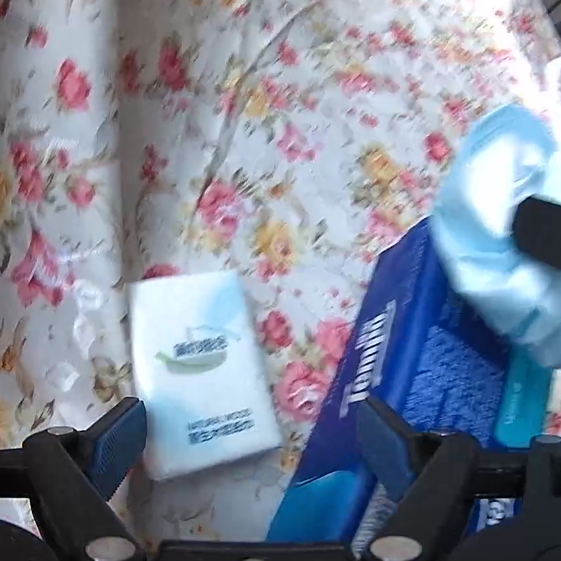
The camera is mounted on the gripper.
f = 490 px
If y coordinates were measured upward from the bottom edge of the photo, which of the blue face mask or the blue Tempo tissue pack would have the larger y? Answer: the blue face mask
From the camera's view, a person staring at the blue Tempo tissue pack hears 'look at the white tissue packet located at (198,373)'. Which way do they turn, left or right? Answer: left
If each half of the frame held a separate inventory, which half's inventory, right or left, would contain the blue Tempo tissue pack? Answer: right
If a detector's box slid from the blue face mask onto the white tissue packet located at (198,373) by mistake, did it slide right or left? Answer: left
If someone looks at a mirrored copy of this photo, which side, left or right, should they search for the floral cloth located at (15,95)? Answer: right
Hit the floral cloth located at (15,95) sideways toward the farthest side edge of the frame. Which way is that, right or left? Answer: right
